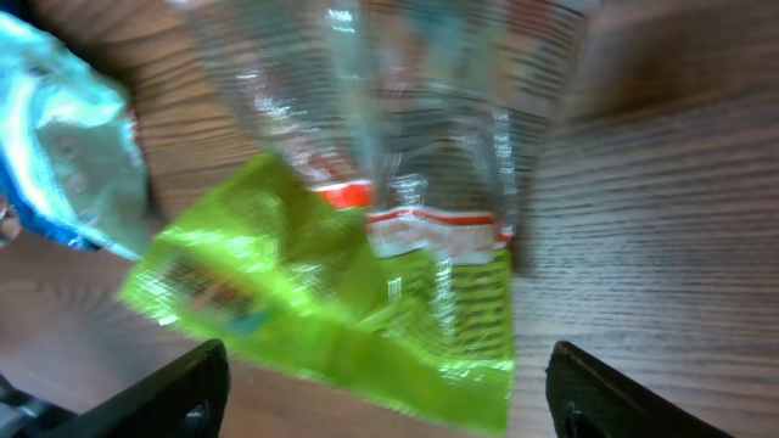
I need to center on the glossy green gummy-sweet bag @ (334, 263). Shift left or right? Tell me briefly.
Left.

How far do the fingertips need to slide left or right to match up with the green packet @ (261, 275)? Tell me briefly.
Looks like 4.5 centimeters left.

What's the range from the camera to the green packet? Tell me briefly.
I'd say 14.0 centimeters.

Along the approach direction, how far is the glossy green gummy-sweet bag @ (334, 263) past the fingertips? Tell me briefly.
4.9 centimeters forward.

